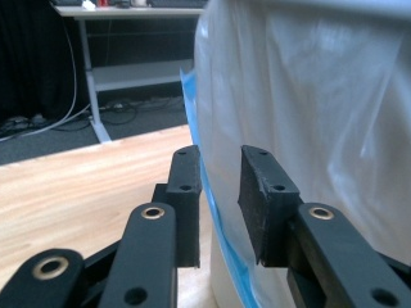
Check the photo: how much farther is the point at 216,268 than the point at 272,238? In centimeters, please. Leave out the unit.

15.8

Depth to the point at 99,185, please. In centimeters, please. Leave out the unit.

37.5

Tell me the depth offset from the point at 136,222 to the point at 158,34. In centimeters, please. Leave out the unit.

174.1

farther from camera: the point at 98,164 than the point at 172,46?

no

In the actual world, the point at 98,164 is how far from the point at 272,238? In centimeters, please. Leave out the unit.

37.9

Measure the point at 216,268 to the point at 136,222, straight line. In centimeters, please. Leave out the unit.

19.3

